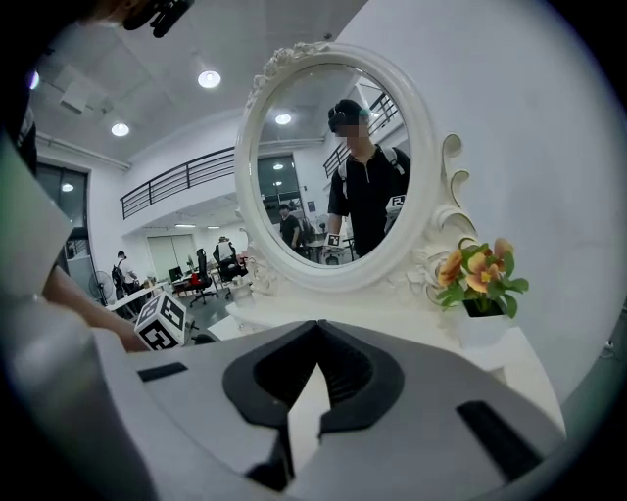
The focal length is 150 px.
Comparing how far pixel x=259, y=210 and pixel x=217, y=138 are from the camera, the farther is pixel x=217, y=138.
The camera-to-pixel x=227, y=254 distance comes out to 314.7 cm.
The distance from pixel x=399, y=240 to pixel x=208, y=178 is 472.1 cm.
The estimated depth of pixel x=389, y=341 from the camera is 7.1 cm.
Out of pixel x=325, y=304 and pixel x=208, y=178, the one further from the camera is pixel x=208, y=178.
